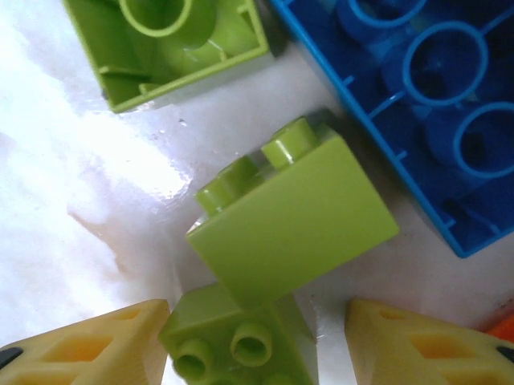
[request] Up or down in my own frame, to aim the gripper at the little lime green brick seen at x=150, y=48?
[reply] up
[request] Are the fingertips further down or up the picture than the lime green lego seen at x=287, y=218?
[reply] down
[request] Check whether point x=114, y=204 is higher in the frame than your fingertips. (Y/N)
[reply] Y
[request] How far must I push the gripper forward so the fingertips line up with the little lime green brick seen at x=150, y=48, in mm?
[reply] 10
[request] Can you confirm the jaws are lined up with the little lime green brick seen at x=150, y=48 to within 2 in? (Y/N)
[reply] N
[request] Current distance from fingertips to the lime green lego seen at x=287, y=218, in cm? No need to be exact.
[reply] 5
